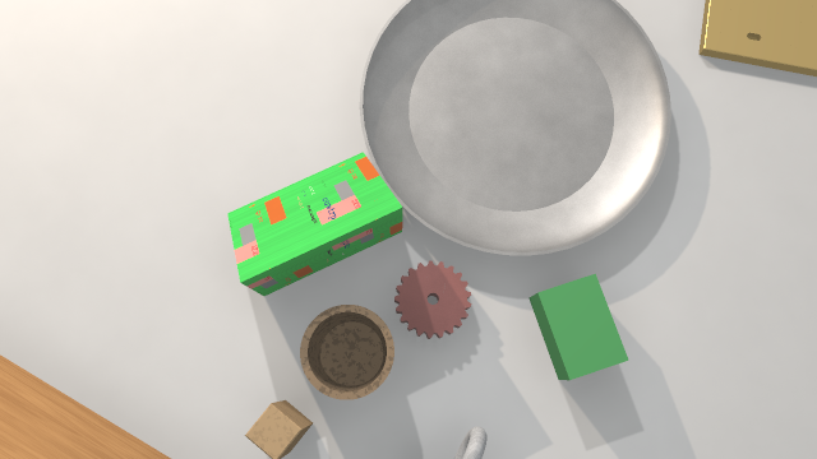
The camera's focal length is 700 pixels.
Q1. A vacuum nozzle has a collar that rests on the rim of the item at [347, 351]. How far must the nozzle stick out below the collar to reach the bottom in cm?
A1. approximately 4.0 cm

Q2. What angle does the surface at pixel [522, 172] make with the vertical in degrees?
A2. approximately 90°

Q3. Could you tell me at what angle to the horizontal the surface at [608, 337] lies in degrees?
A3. approximately 0°

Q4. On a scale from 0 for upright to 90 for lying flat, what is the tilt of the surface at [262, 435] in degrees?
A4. approximately 90°

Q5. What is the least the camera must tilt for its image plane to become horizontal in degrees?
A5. approximately 12°

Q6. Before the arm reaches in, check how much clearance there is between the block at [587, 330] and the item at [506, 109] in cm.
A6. approximately 2.1 cm

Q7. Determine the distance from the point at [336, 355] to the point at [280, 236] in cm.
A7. approximately 8.8 cm

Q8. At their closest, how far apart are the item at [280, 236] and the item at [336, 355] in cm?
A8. approximately 3.2 cm

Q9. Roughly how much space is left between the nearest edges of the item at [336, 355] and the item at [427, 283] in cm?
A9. approximately 1.2 cm

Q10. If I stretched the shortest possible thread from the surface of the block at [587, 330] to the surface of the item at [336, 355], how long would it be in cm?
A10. approximately 9.7 cm

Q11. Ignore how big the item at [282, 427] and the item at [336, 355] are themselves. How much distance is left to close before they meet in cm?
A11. approximately 2.2 cm

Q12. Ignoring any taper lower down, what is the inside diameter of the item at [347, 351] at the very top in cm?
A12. approximately 4.7 cm

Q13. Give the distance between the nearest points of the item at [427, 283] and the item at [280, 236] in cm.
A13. approximately 2.7 cm

